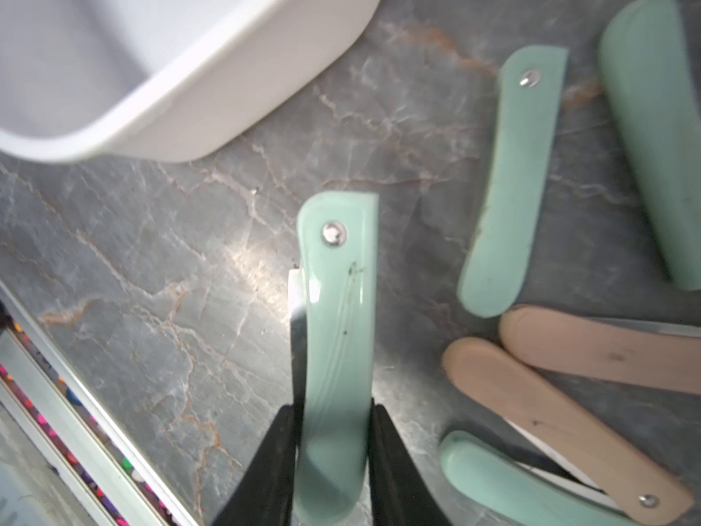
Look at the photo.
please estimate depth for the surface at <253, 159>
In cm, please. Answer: 13.4 cm.
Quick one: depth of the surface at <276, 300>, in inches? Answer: 5.5 in.
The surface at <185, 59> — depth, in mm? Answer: 70 mm.
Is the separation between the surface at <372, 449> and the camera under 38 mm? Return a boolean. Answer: False
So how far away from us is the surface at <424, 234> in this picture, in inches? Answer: 5.1 in.
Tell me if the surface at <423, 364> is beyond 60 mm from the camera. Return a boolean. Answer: True
